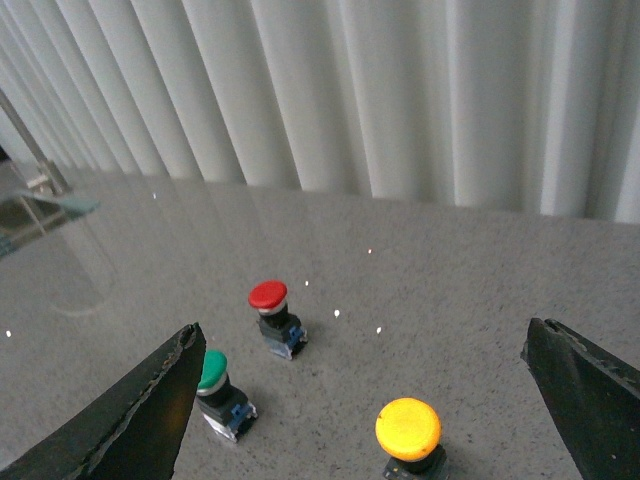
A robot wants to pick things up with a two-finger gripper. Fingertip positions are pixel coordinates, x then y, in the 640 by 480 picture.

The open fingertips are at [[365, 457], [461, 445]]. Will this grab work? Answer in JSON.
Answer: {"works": true}

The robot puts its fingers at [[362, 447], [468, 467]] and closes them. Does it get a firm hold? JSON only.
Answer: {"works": true}

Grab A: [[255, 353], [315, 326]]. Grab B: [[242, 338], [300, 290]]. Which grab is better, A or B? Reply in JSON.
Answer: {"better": "B", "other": "misses"}

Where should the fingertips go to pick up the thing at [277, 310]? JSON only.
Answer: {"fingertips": [[247, 326], [303, 302]]}

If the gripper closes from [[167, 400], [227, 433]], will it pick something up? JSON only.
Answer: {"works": false, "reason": "slips"}

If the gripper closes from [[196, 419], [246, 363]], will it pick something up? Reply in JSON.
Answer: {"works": true}

